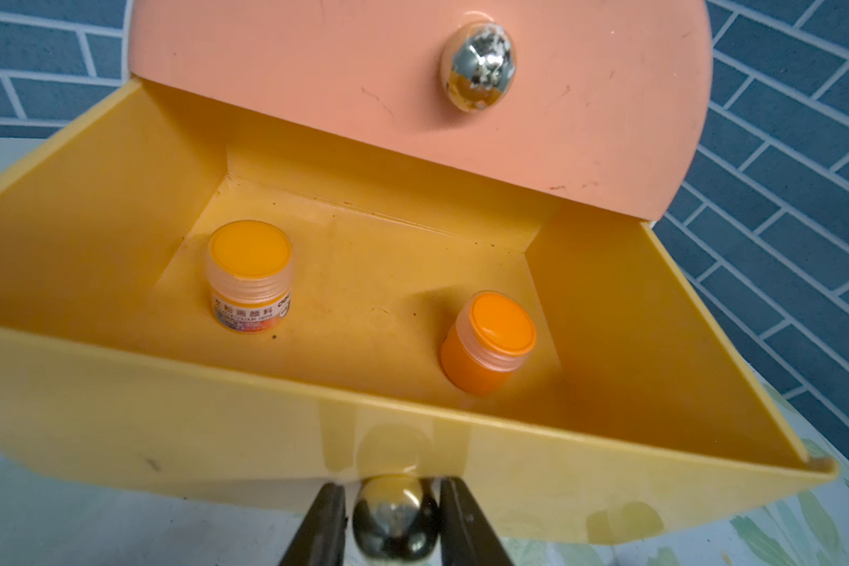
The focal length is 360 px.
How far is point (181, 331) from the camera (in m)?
0.146
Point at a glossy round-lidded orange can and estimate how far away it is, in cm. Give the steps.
Position in the image: (491, 337)
Endpoints: (455, 384), (517, 303)
Apparent size = √((517 − 455)² + (384 − 303)²) = 102 px
Physical size ≈ 4.3 cm
Depth = focal length × physical size / apparent size = 360 × 4.3 / 102 = 15.2 cm
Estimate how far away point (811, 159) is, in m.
0.401
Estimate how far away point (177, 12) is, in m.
0.111
